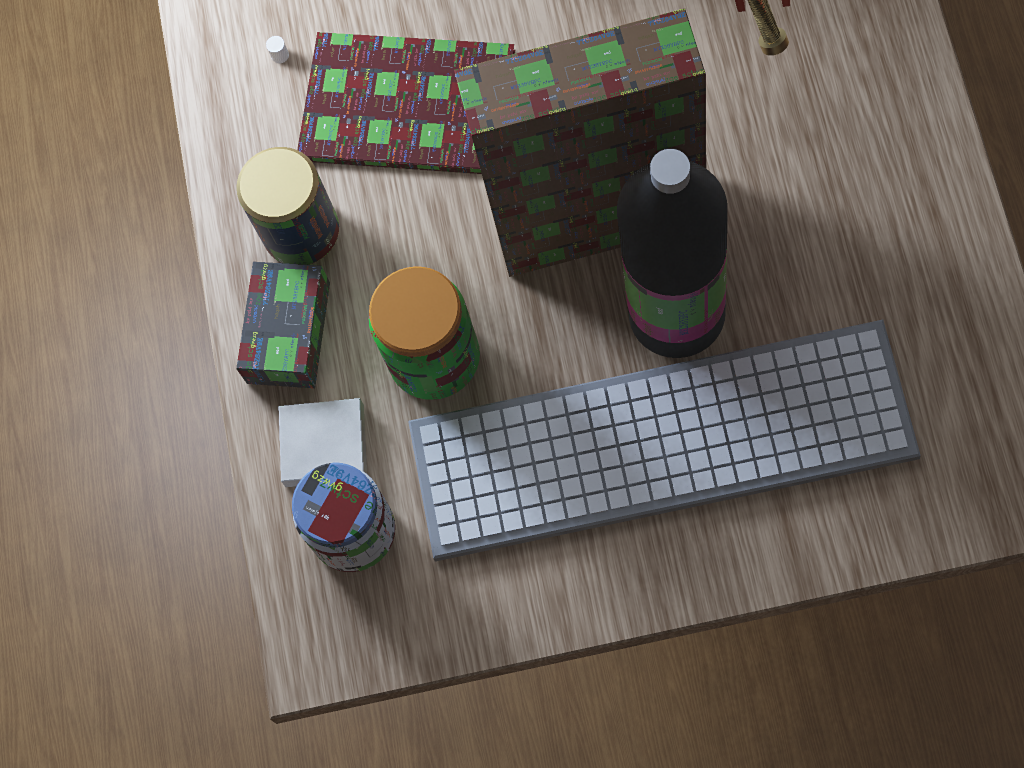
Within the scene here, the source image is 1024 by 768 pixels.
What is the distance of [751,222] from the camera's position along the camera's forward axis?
5.794 feet

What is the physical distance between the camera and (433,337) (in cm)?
162.5

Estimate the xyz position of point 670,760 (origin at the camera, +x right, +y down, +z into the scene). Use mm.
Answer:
(194, 460, 2344)

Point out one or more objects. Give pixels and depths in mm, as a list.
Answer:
- cap (277,49): 1847 mm
- bottle (674,254): 1508 mm

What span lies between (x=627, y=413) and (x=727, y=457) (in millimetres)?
97

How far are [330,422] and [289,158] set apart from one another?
0.782ft

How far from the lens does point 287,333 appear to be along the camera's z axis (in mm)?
1729

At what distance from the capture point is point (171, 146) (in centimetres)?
268.2

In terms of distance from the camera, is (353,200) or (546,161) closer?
(546,161)

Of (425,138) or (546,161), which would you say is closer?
(546,161)

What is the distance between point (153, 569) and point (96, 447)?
0.621 ft

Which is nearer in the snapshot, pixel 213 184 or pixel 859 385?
pixel 859 385

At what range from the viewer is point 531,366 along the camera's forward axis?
174.2cm

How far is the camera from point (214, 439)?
2.536 metres

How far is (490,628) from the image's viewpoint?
1668mm

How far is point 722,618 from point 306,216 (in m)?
0.509

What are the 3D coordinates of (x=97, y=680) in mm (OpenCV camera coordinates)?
(-529, 378, 2447)

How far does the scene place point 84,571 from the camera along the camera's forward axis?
2.495 meters
